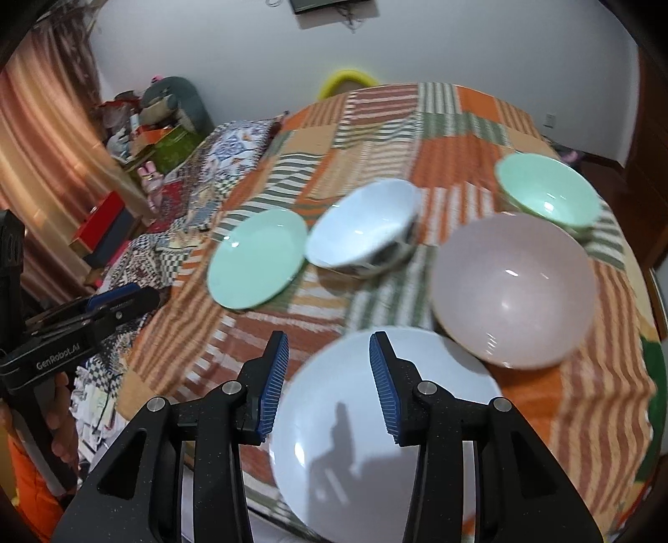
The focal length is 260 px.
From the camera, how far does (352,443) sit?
0.606 ft

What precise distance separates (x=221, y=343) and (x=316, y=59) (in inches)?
56.39

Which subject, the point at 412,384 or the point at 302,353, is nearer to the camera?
the point at 412,384

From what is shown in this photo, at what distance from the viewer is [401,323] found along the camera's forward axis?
229 millimetres

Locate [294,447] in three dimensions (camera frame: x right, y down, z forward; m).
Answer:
(-0.028, 0.149, 0.189)

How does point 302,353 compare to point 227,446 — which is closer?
point 227,446

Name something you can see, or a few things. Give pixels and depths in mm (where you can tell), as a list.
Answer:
- white bowl [362,228]: 330 mm
- pink bowl [514,289]: 203 mm
- white plate [376,430]: 187 mm
- mint green plate [257,264]: 384 mm
- small mint green bowl [547,190]

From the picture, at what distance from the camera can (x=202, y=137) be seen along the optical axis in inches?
51.99

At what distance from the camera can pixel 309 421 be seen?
0.670ft

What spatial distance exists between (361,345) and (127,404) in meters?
0.364

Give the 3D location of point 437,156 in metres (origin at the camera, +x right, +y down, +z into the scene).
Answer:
(0.183, -0.199, 0.363)

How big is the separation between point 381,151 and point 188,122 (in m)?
1.360

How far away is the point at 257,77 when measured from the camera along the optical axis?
1118 millimetres

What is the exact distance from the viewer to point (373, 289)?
0.262m

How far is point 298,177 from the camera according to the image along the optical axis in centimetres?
49.3

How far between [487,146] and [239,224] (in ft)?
1.553

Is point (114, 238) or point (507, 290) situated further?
point (114, 238)

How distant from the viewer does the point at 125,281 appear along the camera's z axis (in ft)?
1.979
